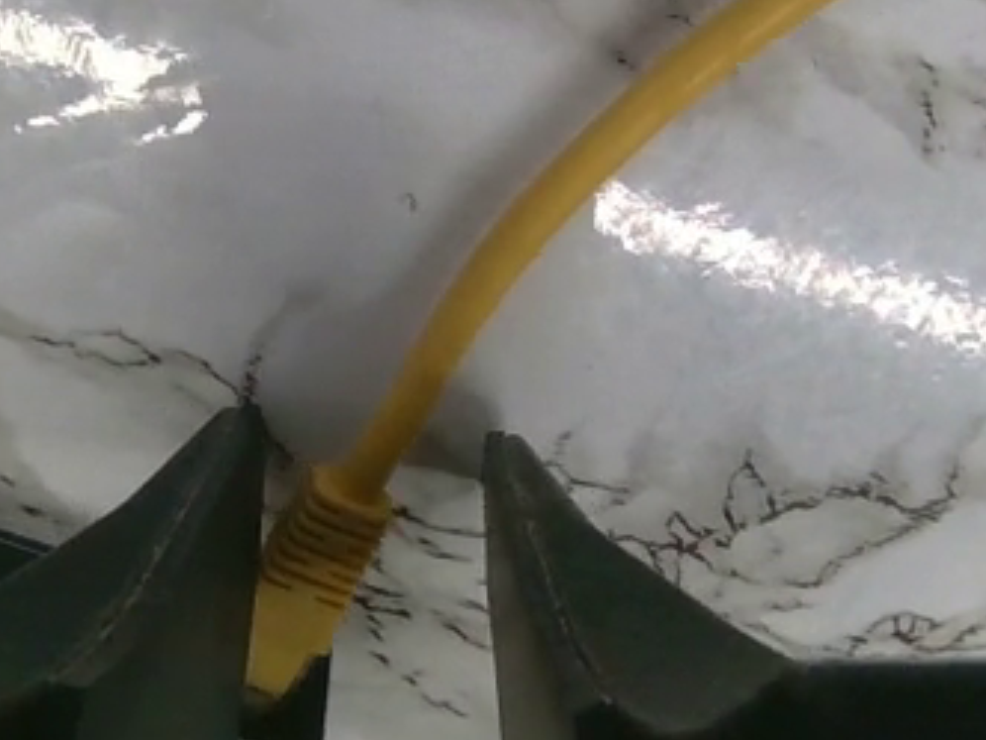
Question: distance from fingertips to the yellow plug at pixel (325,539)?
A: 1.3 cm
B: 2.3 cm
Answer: A

